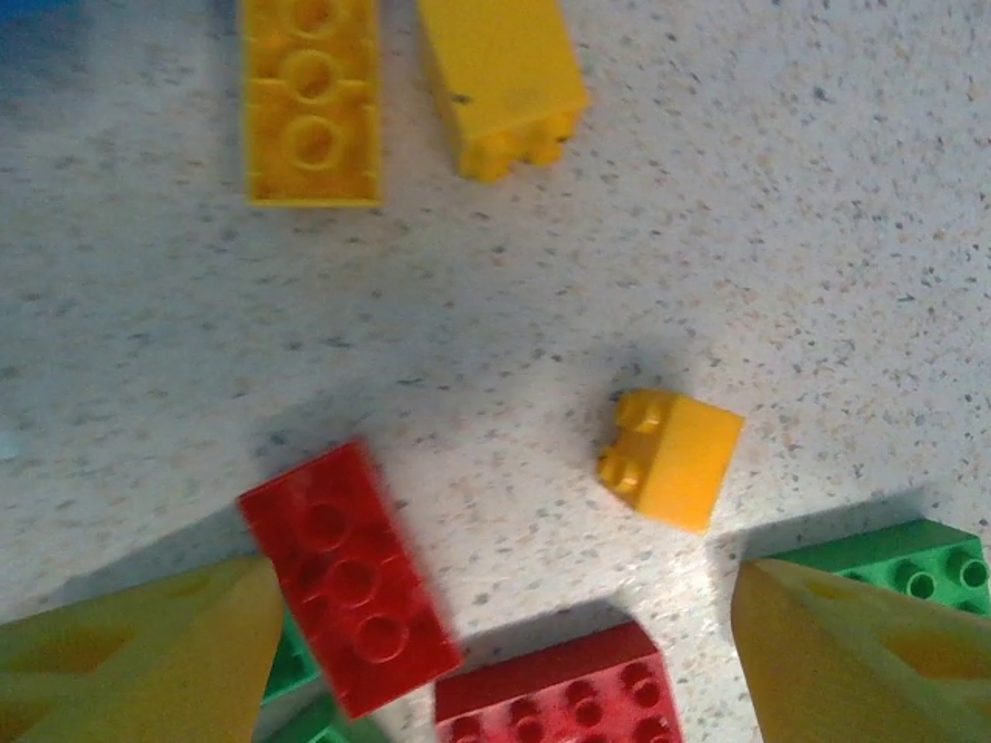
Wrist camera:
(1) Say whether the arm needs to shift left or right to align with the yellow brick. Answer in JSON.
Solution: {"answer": "right"}
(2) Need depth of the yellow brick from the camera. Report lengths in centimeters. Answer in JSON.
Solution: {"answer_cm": 14.8}
